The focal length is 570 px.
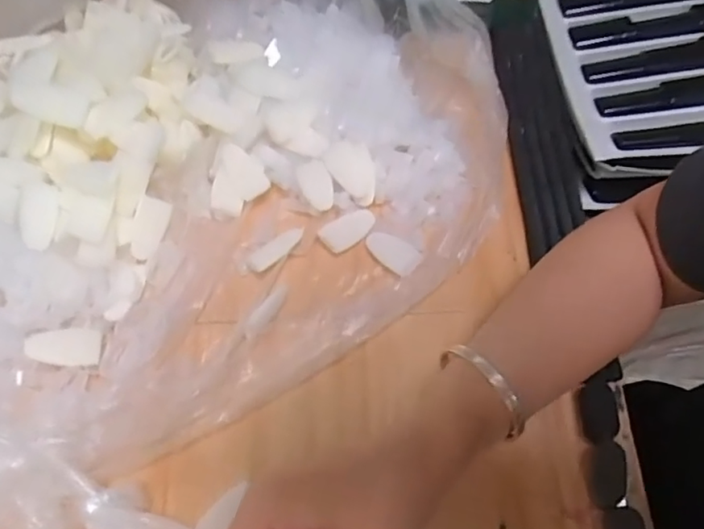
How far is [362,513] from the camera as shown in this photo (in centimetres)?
22.5

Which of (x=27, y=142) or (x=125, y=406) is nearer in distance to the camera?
(x=125, y=406)

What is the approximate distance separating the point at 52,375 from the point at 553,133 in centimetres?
41.8

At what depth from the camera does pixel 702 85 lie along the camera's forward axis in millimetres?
521

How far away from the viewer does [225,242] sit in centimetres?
43.8

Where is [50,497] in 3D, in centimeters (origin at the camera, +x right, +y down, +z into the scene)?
(-16.9, 13.2, 32.4)

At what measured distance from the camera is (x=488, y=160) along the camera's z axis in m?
0.438

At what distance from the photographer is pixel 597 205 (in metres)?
0.526

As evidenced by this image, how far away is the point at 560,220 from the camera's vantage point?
0.423 meters

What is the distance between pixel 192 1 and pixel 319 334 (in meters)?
0.358

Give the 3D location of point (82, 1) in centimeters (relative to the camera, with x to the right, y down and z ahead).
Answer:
(-22.5, -22.0, 50.7)

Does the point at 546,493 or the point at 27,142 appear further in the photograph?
the point at 27,142

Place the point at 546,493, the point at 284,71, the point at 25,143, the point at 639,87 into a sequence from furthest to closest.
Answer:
the point at 639,87 → the point at 284,71 → the point at 25,143 → the point at 546,493

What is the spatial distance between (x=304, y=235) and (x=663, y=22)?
0.427 m

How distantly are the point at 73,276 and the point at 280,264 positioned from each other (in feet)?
0.472

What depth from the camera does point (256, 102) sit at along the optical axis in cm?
45.9

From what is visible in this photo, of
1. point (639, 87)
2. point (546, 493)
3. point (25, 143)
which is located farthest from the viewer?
point (639, 87)

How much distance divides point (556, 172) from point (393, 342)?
196 mm

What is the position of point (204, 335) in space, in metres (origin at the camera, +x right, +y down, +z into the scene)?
(-0.104, 0.051, 0.408)

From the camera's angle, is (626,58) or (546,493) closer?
(546,493)

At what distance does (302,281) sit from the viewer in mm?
417

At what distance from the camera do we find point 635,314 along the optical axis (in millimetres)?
309

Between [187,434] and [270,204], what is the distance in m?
0.182
